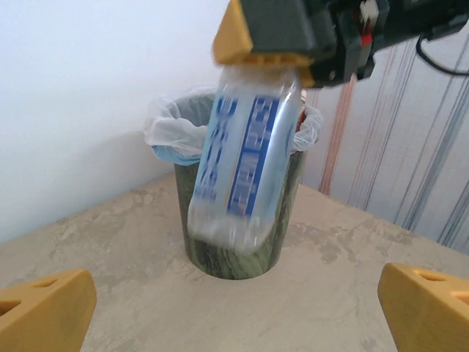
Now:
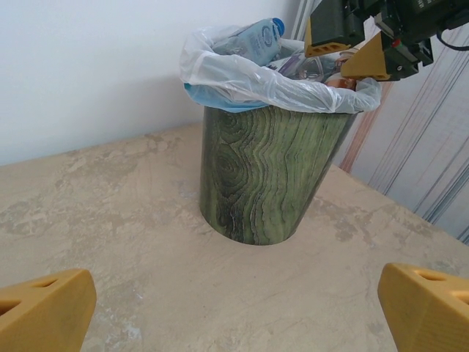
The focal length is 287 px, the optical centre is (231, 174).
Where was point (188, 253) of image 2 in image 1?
[183, 301]
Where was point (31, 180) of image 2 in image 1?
[25, 254]
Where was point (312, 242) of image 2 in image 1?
[299, 269]
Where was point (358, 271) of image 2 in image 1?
[346, 291]
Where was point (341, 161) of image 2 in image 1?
[319, 184]
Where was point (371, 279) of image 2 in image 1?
[359, 297]
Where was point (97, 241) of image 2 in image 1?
hidden
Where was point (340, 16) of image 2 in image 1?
moved
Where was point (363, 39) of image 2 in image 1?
moved
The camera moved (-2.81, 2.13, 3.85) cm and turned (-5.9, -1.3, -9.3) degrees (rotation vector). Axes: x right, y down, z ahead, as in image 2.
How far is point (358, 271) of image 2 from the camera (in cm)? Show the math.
In image 1: (346, 291)
Lens distortion: small
Corrected for the turn = (346, 291) rotated by (5.9, 1.3, 9.3) degrees = (331, 276)
Parallax in x = 331 − 358 = -27 px
Pixels from centre = 331 − 231 = 100 px
Depth = (focal length × move right − pixels from centre × move ahead) / parallax = (287 × (-2.81) − 100 × 3.85) / (-27) = (-806.47 − 385) / (-27) = -1191.47 / (-27) = 44.1 cm
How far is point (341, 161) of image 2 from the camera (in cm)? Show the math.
In image 1: (319, 184)
Lens distortion: small
Corrected for the turn = (319, 184) rotated by (5.9, 1.3, 9.3) degrees = (326, 169)
Parallax in x = 326 − 341 = -15 px
Pixels from centre = 326 − 231 = 95 px
Depth = (focal length × move right − pixels from centre × move ahead) / parallax = (287 × (-2.81) − 95 × 3.85) / (-15) = (-806.47 − 365.75) / (-15) = -1172.22 / (-15) = 78.1 cm
